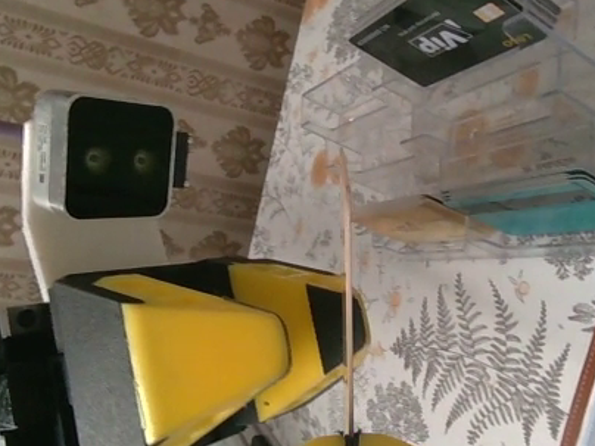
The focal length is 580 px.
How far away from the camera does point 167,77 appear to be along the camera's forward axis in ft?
2.340

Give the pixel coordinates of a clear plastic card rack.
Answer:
(502, 115)

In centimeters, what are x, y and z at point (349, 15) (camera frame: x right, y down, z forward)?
(5.2, -20.5, 57.2)

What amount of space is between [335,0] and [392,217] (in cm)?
34.3

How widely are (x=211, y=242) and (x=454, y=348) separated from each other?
1.542 ft

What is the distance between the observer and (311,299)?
0.601 feet

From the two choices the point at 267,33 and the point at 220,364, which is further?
the point at 267,33

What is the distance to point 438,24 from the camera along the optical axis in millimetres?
261

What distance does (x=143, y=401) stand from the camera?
5.40 inches

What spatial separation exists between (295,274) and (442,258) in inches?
8.24

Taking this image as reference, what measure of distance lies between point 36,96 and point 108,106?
53.0 cm

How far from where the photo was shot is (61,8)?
2.159 ft

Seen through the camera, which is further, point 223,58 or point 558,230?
point 223,58

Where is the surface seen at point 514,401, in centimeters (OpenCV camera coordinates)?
(12.1, 9.9, 30.8)

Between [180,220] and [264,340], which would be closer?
[264,340]

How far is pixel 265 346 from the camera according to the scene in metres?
0.140

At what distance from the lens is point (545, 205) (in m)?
0.263

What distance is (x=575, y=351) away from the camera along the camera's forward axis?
27.8 centimetres
